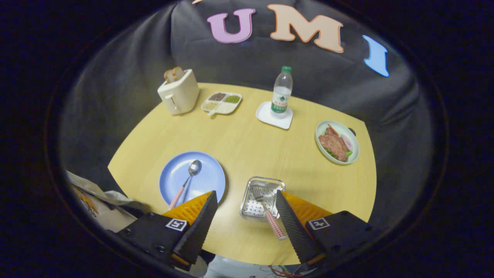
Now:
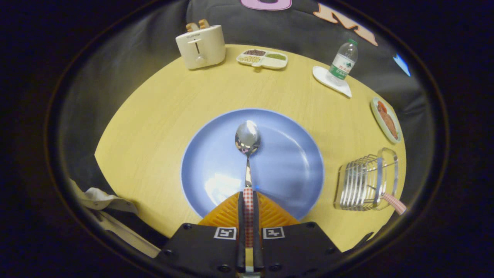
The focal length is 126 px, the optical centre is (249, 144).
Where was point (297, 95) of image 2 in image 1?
[233, 137]
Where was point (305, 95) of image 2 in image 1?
[240, 135]
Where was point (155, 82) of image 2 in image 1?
[150, 121]
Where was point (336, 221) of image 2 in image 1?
[253, 227]
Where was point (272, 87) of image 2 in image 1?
[218, 132]
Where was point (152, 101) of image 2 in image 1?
[149, 138]
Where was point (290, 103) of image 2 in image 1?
[226, 144]
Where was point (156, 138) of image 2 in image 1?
[151, 164]
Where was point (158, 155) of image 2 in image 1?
[152, 174]
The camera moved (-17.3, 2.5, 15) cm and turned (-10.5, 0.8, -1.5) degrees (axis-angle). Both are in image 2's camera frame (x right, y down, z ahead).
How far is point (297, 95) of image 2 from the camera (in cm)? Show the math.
In image 1: (233, 137)
Lens distortion: too large to triangulate
Estimated depth ~ 26.7 cm
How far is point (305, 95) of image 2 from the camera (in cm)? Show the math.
In image 1: (240, 135)
Lens distortion: too large to triangulate
Estimated depth ~ 26.9 cm
